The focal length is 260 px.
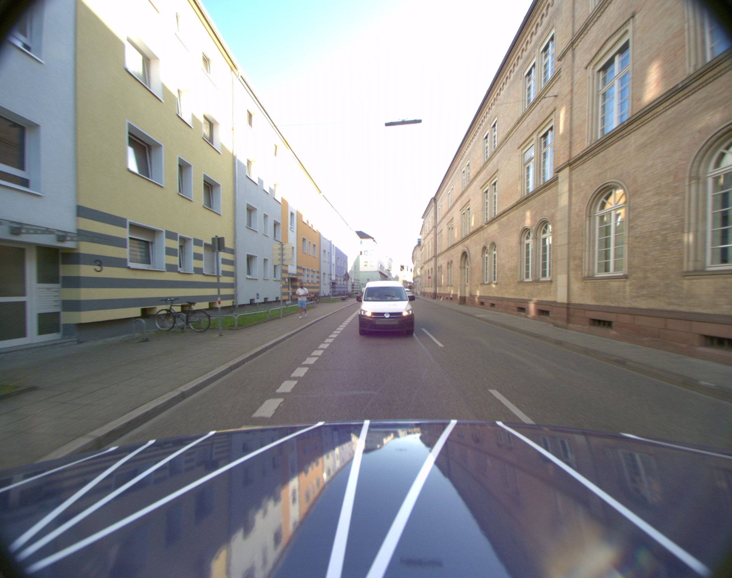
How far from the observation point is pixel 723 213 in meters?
5.39

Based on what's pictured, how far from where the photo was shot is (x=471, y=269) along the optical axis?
68.5 feet

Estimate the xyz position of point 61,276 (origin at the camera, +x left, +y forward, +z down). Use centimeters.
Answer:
(711, 598, -36)

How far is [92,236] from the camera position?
6.33 meters

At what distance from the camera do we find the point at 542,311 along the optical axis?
11.2 meters

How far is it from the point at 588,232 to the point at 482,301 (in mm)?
10281

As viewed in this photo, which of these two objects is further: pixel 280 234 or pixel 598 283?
pixel 280 234

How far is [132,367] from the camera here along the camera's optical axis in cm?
499

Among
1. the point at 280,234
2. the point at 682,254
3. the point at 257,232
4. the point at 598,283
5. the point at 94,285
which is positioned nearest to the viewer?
the point at 682,254

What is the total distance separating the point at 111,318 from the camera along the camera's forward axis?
6.78 meters

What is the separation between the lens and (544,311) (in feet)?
36.0

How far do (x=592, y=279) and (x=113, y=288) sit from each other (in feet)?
46.1

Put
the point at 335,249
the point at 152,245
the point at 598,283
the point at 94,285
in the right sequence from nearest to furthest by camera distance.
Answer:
1. the point at 94,285
2. the point at 598,283
3. the point at 152,245
4. the point at 335,249

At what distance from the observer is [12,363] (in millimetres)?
4987

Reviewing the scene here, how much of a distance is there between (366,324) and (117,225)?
729 centimetres

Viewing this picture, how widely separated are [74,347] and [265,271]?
35.3 ft

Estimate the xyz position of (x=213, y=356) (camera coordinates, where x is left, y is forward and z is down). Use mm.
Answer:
(3549, 5907, 1494)

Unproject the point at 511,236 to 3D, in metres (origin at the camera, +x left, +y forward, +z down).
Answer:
(-7.95, 14.17, -3.04)

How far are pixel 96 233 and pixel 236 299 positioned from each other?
6548 millimetres

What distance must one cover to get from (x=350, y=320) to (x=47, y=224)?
1007 cm

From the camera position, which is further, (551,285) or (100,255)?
(551,285)

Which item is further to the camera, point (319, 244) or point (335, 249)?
point (335, 249)

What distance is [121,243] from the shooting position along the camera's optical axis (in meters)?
7.06
